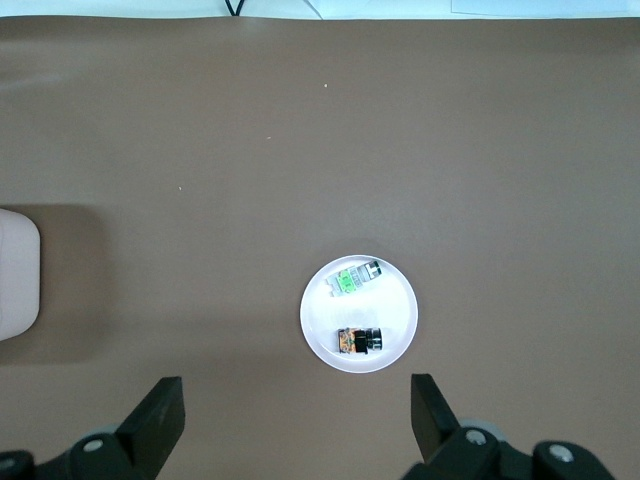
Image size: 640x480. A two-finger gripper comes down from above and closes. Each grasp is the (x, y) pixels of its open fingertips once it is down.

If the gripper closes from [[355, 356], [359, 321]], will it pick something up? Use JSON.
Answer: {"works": true}

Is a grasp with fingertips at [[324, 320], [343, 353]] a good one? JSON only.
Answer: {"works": false, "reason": "slips"}

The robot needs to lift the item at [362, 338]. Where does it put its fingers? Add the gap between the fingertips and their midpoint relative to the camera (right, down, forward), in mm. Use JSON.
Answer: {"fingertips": [[359, 321], [360, 356]], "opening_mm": 54, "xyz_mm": [59, 154, 613]}

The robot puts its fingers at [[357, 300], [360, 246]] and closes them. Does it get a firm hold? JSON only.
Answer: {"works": true}

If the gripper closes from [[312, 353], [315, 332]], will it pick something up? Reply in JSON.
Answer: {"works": false, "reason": "slips"}

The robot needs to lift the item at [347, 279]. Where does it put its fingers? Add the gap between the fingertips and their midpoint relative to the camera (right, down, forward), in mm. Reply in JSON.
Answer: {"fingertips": [[305, 349], [322, 337]], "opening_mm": 33, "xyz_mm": [-13, 161, 615]}

